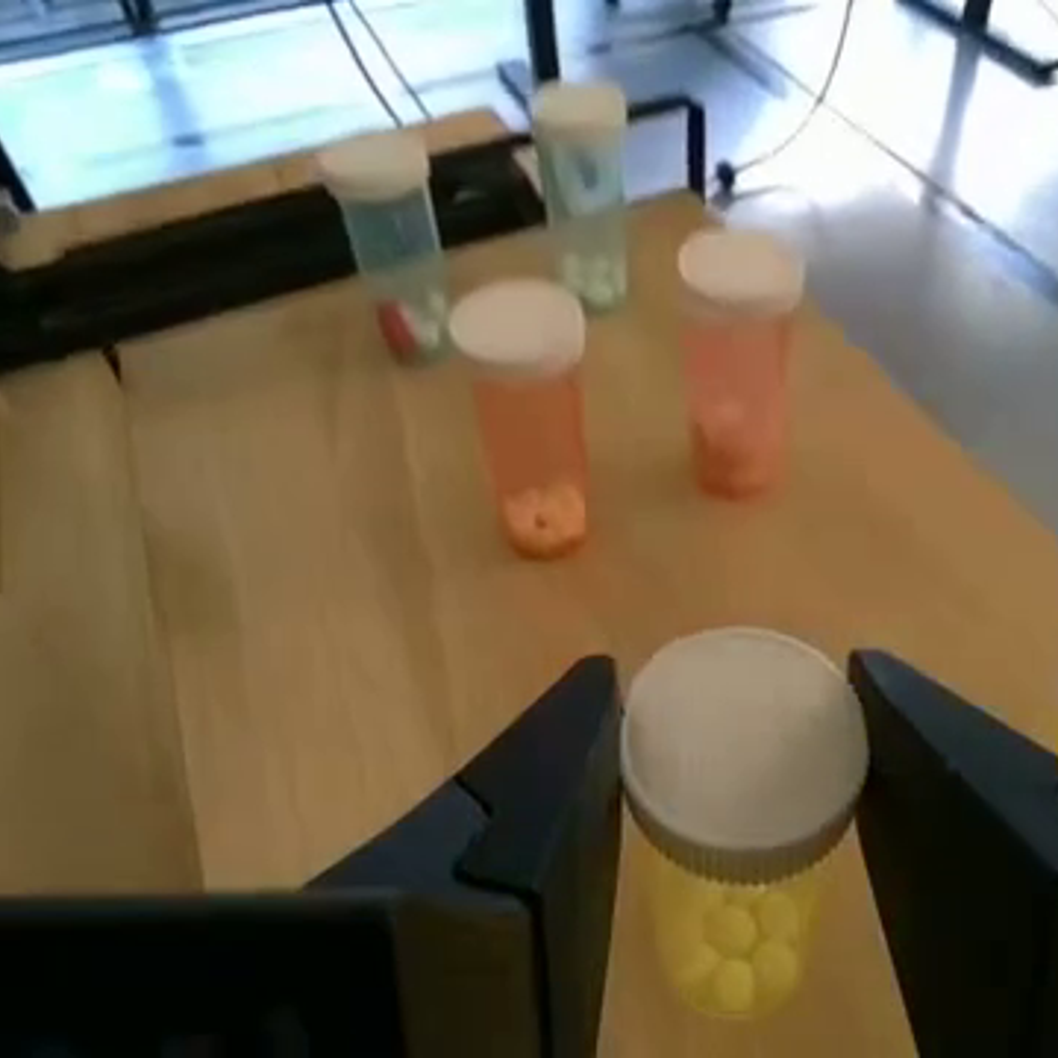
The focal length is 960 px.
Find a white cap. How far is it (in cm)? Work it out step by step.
Position in the image: (745, 730)
Edges: (743, 630), (743, 880)
Span in the image = 880 − 630 = 250 px
Actual span ≈ 2.5 cm
Depth = focal length × actual span ÷ span in the image = 960 × 2.5 ÷ 250 = 9.6 cm
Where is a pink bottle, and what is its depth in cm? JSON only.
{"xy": [739, 268], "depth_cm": 19.7}
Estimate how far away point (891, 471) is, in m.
0.242
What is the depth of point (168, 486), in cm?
24.7
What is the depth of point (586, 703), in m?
0.090
